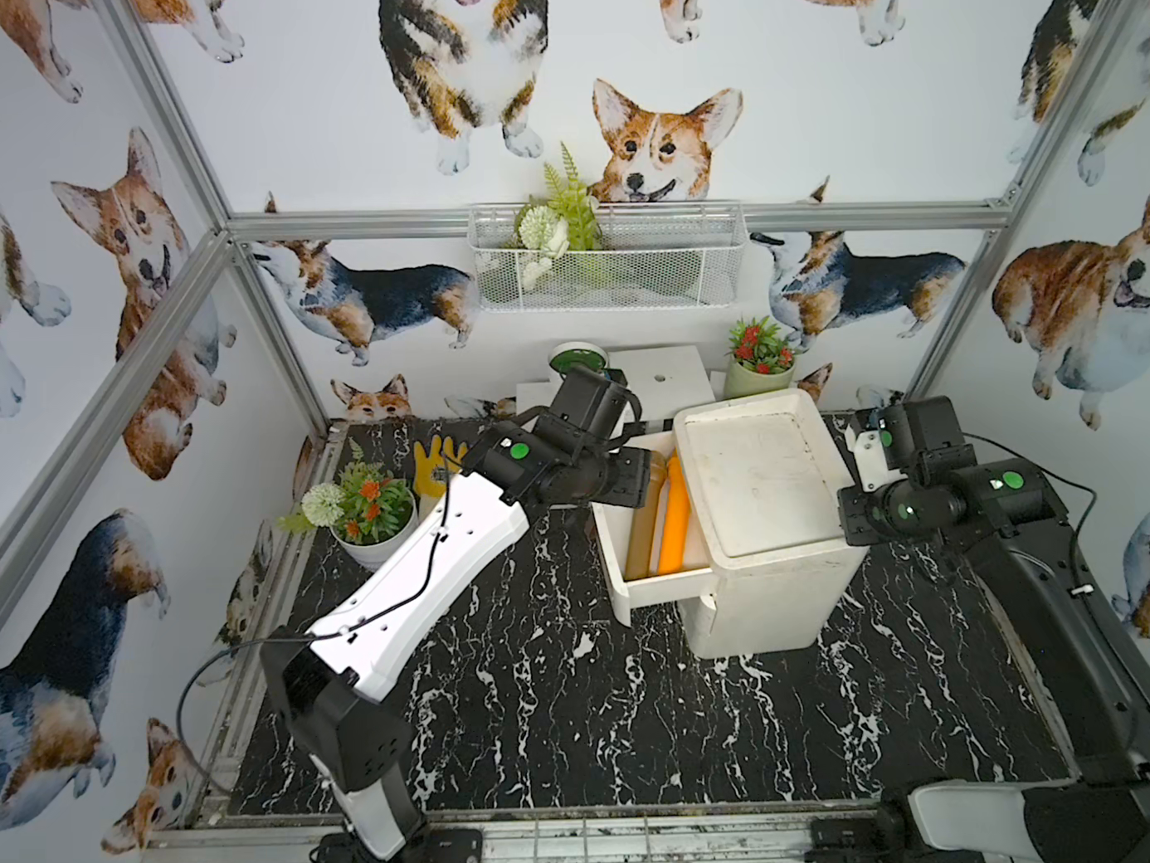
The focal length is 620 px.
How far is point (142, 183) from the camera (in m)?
0.786
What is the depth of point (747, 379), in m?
0.963
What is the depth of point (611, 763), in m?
0.830
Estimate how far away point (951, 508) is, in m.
0.500
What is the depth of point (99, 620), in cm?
69.5
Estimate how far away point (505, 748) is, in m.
0.840
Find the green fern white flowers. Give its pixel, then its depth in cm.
(565, 216), 82.6 cm
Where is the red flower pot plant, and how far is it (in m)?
(760, 357), 0.947 m
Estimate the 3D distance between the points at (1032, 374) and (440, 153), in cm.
93.8
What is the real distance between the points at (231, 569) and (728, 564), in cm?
62.3
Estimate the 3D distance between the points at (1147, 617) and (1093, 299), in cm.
41.7
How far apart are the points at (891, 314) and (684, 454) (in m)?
0.539
